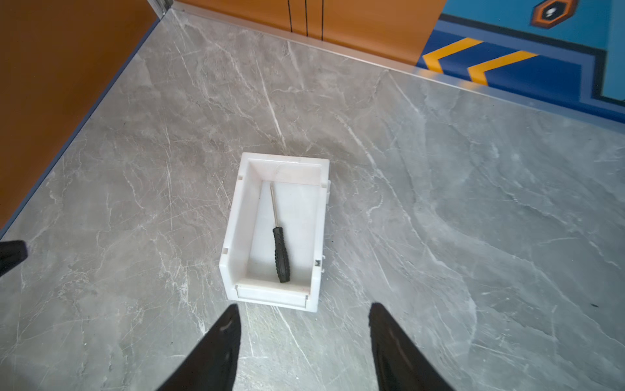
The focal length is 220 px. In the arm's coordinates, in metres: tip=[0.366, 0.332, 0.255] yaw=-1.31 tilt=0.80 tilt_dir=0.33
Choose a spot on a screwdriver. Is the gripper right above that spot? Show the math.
Screwdriver: at (283, 267)
Spot straight below the gripper: (319, 290)
Error right in the picture ≈ -0.054 m
Error up in the picture ≈ 0.026 m
Picture right, in the arm's axes = (cos(yaw), sin(yaw)) = (cos(-1.31), sin(-1.31)) = (0.258, -0.966)
Picture up, in the arm's axes = (-sin(yaw), cos(yaw)) = (0.966, 0.258)
Move = error right · picture right + error up · picture up = -0.054 · (0.258, -0.966) + 0.026 · (0.966, 0.258) = (0.011, 0.059) m
Target = tip + move = (0.366, 0.332) + (0.011, 0.059) = (0.377, 0.391) m
Distance to move = √(0.011² + 0.059²) = 0.060 m
Lined up (within 0.02 m)? 0.060 ≥ 0.02, so no
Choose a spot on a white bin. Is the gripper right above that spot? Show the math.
White bin: at (298, 175)
Spot straight below the gripper: (319, 290)
Error right in the picture ≈ -0.032 m
Error up in the picture ≈ 0.149 m
Picture right, in the arm's axes = (cos(yaw), sin(yaw)) = (cos(-1.31), sin(-1.31)) = (0.258, -0.966)
Picture up, in the arm's axes = (-sin(yaw), cos(yaw)) = (0.966, 0.258)
Move = error right · picture right + error up · picture up = -0.032 · (0.258, -0.966) + 0.149 · (0.966, 0.258) = (0.136, 0.069) m
Target = tip + move = (0.366, 0.332) + (0.136, 0.069) = (0.502, 0.401) m
Distance to move = √(0.136² + 0.069²) = 0.153 m
Lined up (within 0.02 m)? 0.153 ≥ 0.02, so no
